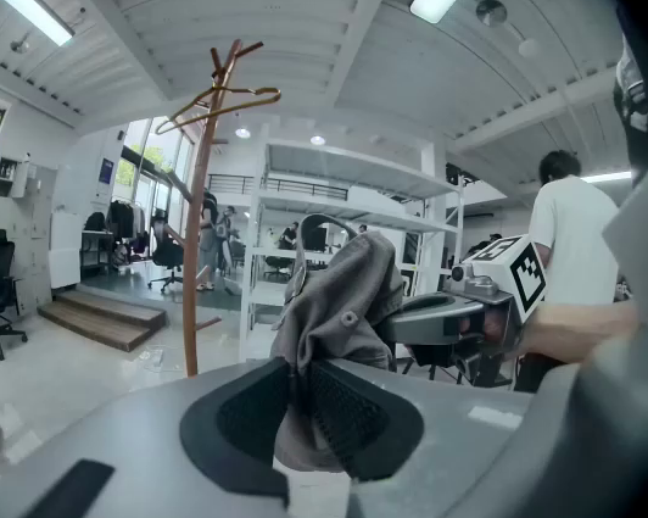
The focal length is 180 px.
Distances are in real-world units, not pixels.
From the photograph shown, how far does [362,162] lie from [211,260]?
2297 mm

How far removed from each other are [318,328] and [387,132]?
2660 mm

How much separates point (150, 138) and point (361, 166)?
5.148 meters

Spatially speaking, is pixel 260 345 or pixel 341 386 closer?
pixel 341 386

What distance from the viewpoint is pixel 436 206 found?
83.60 inches

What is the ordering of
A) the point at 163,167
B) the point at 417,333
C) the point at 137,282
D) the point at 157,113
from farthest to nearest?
the point at 163,167 → the point at 137,282 → the point at 157,113 → the point at 417,333

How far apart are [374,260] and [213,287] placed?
2.905m

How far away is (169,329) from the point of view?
156.9 cm

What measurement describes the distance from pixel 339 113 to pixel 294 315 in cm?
248.8

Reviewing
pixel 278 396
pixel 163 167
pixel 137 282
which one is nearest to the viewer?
pixel 278 396

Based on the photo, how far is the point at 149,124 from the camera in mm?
2655

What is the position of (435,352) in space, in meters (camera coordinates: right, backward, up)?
(0.132, -0.187, -0.107)

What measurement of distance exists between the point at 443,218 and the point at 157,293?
3840mm

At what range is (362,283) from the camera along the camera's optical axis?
0.117 metres

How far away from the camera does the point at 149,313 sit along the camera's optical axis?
143.1cm

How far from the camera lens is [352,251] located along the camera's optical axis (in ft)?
0.394

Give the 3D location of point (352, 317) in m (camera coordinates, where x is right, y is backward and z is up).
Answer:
(0.017, -0.108, -0.035)

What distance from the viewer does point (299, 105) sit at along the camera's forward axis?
68.44 inches

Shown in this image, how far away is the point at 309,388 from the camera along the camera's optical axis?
0.098 meters

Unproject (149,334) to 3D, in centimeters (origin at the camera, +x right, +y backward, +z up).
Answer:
(-175.7, -130.4, -78.0)

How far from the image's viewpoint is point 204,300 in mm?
1991

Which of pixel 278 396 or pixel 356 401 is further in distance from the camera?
pixel 278 396

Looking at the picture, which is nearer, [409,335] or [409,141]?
[409,335]
